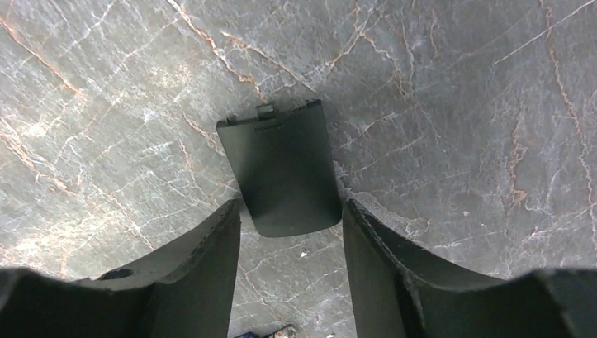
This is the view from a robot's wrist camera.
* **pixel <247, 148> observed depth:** 13 centimeters
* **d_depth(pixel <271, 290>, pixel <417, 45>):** 7 centimeters
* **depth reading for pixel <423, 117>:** 13 centimeters
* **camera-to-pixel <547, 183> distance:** 15 centimeters
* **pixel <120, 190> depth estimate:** 15 centimeters
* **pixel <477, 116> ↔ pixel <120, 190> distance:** 14 centimeters
